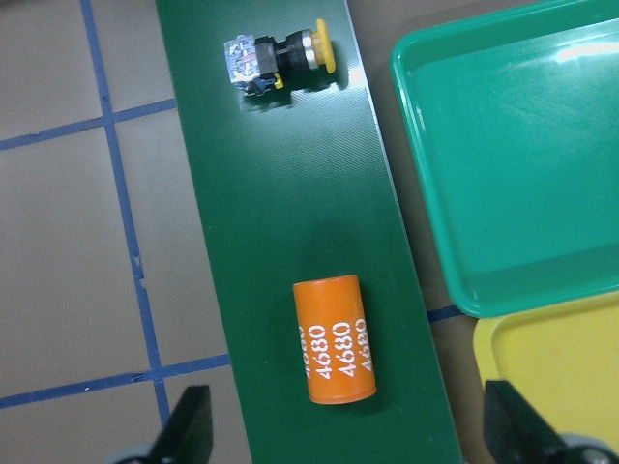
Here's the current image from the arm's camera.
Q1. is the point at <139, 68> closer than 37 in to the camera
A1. Yes

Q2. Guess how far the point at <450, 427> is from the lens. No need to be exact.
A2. 13 in

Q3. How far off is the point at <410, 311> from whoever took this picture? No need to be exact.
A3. 13 in

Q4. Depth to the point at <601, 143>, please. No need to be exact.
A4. 15 in

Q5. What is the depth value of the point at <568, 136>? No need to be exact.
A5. 16 in

